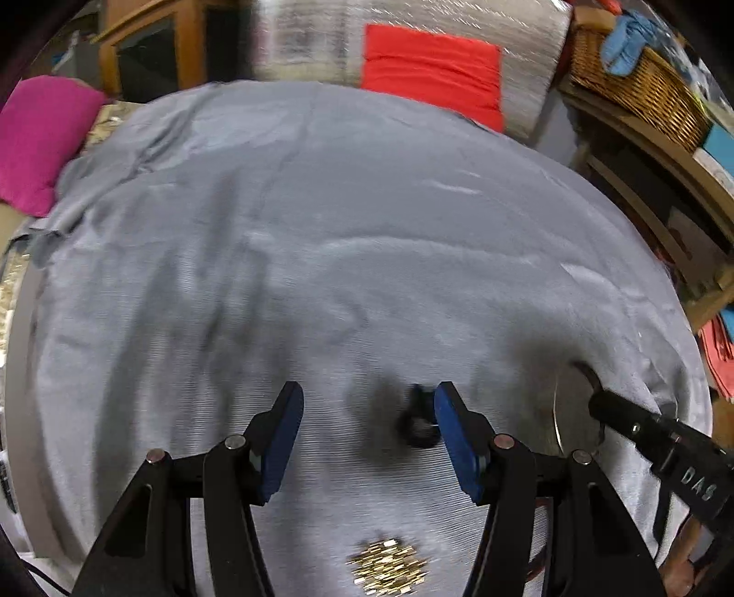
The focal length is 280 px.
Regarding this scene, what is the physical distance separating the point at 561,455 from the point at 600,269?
9.79 inches

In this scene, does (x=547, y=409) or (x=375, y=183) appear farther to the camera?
(x=375, y=183)

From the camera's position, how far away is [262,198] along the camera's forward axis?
0.262 m

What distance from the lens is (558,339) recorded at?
0.191 meters

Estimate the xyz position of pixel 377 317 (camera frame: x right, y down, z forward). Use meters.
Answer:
(0.007, 0.000, 0.191)

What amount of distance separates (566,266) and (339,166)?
11.43 inches

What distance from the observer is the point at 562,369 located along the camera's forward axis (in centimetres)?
17.6

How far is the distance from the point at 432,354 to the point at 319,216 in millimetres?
165

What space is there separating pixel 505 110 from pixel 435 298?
90.2 centimetres

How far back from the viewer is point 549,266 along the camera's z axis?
0.238 m

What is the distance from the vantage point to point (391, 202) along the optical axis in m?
0.274

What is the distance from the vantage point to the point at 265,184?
0.279 metres

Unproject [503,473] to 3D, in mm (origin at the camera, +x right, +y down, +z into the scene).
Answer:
(37, 43, 62)

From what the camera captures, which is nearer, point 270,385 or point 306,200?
point 270,385

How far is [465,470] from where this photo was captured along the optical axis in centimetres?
7.3

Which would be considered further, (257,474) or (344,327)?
(344,327)

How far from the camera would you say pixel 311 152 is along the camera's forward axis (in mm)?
342

